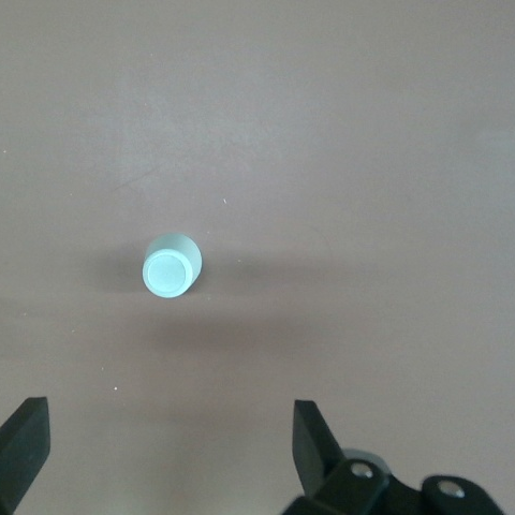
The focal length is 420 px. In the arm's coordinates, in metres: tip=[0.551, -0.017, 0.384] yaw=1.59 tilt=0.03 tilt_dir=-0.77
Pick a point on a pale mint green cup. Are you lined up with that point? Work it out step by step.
Pale mint green cup: pixel (171, 268)
Spot straight below the gripper: (196, 272)
Offset right in the picture ≈ -0.028 m
Offset up in the picture ≈ 0.009 m
Picture right, in the arm's axes = (cos(yaw), sin(yaw)) = (cos(1.59), sin(1.59)) = (-0.019, 1.000)
Picture up, in the arm's axes = (-sin(yaw), cos(yaw)) = (-1.000, -0.019)
Move = offset right × picture right + offset up × picture up = -0.028 × (-0.019, 1.000) + 0.009 × (-1.000, -0.019) = (-0.008, -0.028) m
Goal = tip + move = (0.551, -0.017) + (-0.008, -0.028) = (0.543, -0.045) m
Distance to move = √((-0.008)² + (-0.028)²) = 0.029 m
Lined up (within 0.02 m)? 0.029 ≥ 0.02, so no
